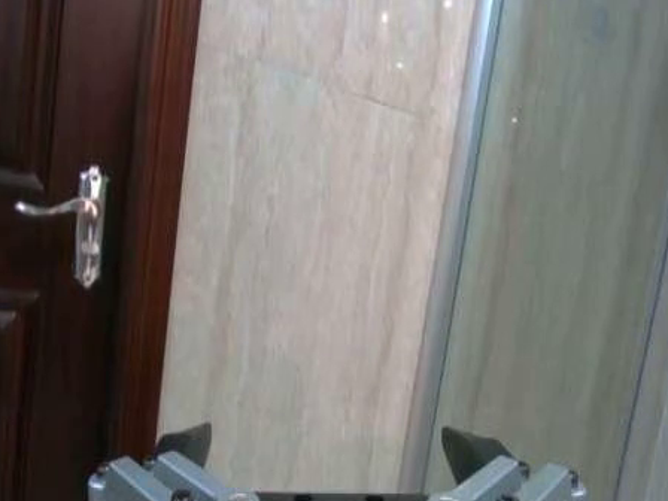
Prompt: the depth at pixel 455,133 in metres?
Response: about 0.934 meters

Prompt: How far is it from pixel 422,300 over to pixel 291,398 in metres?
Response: about 0.288 meters

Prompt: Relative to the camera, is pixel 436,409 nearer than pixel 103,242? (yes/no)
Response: no

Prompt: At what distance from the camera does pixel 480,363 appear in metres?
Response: about 0.849 meters

